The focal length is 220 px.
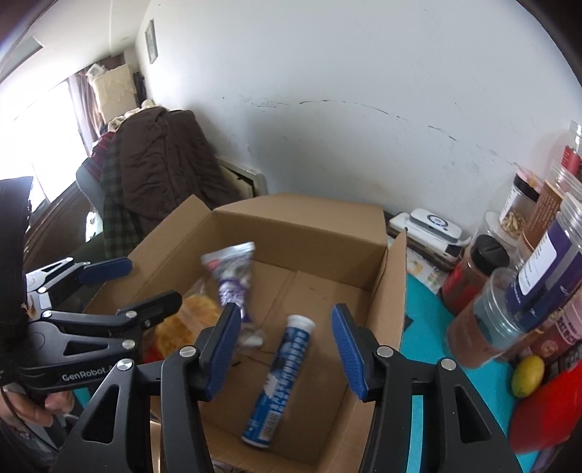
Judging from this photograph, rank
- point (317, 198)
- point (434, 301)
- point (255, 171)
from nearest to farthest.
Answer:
1. point (434, 301)
2. point (317, 198)
3. point (255, 171)

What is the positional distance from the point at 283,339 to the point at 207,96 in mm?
995

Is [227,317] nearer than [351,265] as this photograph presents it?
Yes

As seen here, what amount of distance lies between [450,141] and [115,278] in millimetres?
469

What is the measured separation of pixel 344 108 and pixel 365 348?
44.5 cm

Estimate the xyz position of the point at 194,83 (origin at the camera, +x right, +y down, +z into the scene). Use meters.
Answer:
(-0.443, -0.783, 0.786)

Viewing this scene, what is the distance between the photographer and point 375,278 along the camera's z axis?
0.262 meters

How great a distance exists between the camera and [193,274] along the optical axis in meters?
0.284

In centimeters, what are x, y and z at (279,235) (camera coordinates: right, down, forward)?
(-1.1, -1.6, 28.0)

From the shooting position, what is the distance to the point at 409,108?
277 millimetres

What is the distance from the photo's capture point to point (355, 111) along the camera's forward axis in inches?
14.26

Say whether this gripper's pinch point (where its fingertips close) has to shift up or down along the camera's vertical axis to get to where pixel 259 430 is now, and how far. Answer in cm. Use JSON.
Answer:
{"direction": "down", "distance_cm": 12.4}

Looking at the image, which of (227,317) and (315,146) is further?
(315,146)

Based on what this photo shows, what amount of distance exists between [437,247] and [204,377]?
13.77 inches

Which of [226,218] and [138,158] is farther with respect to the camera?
[138,158]

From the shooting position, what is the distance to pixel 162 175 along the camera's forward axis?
1.914ft

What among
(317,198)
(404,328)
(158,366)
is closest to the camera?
(158,366)

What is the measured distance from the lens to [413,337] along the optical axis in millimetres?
230

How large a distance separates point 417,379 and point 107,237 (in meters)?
0.754

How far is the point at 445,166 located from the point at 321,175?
1.042ft

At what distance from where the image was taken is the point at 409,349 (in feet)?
0.726

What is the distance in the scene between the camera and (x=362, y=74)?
0.985 feet

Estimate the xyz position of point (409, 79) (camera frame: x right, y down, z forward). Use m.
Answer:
(0.196, -0.269, 0.243)

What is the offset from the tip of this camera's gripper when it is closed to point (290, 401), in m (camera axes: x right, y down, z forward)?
(0.002, 0.121, 0.063)

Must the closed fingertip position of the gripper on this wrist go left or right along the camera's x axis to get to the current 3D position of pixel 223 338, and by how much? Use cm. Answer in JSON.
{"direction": "left", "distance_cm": 3.0}

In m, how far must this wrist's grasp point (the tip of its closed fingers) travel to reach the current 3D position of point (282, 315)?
0.147

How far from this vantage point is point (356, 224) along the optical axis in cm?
28.0
